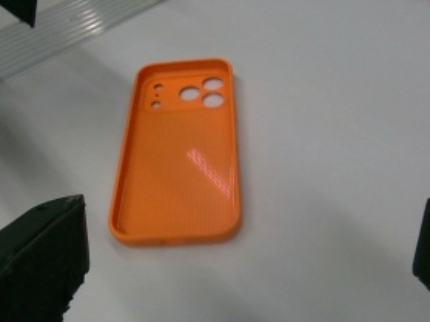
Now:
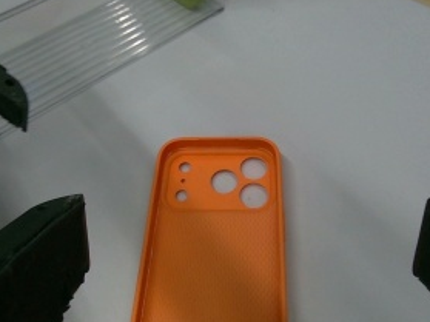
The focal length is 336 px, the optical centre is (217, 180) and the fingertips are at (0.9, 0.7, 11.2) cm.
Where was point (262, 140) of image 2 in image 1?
[219, 60]
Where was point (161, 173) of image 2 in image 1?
[138, 89]
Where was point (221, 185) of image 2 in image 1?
[187, 96]
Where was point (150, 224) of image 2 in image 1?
[129, 118]
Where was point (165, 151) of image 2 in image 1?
[142, 74]
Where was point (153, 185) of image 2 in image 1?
[132, 95]
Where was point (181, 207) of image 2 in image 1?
[155, 111]
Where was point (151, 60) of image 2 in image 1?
[129, 26]
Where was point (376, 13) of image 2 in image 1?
out of view
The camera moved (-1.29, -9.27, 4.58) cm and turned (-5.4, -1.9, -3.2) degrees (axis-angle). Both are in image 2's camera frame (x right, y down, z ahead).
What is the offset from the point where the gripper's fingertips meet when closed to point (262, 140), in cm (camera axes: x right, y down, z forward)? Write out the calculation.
Match in image 1: (219, 60)
Lens distortion: small
With the camera's turn undone = (219, 60) rotated by (5.4, 1.9, 3.2) degrees = (238, 23)
Parallax in y = 23 − 140 = -117 px
Pixels from centre = 23 − 180 = -157 px
Depth = (focal length × move down − pixels from centre × move ahead) ÷ parallax = (336 × (-9.27) − (-157) × 4.58) ÷ (-117) = (-3114.72 − (-719.06)) ÷ (-117) = -2395.66 ÷ (-117) = 20.5 cm
Right of the camera = (x − centre x) × depth ÷ focal length = (262 − 217) × 20.5 ÷ 336 = 2.7 cm
Down from the camera = (y − centre y) × depth ÷ focal length = (140 − 180) × 20.5 ÷ 336 = -2.4 cm
Offset = (right, down, depth) − fingertips = (2.7, -2.4, 20.5) − (0.9, 0.7, 11.2) = (1.8, -3.1, 9.3) cm
Would closing now pinch that exact spot? no
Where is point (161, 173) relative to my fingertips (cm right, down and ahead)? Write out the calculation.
Match in image 1: (138, 89)
Lens distortion: small
With the camera's turn undone = (138, 89) rotated by (5.4, 1.9, 3.2) degrees = (154, 51)
Parallax in y = 51 − 173 = -122 px
Pixels from centre = 51 − 180 = -129 px
Depth = (focal length × move down − pixels from centre × move ahead) ÷ parallax = (336 × (-9.27) − (-129) × 4.58) ÷ (-122) = (-3114.72 − (-590.82)) ÷ (-122) = -2523.9 ÷ (-122) = 20.7 cm
Right of the camera = (x − centre x) × depth ÷ focal length = (161 − 217) × 20.7 ÷ 336 = -3.5 cm
Down from the camera = (y − centre y) × depth ÷ focal length = (173 − 180) × 20.7 ÷ 336 = -0.4 cm
Offset = (right, down, depth) − fingertips = (-3.5, -0.4, 20.7) − (0.9, 0.7, 11.2) = (-4.4, -1.1, 9.5) cm
Would closing now pinch that exact spot? no
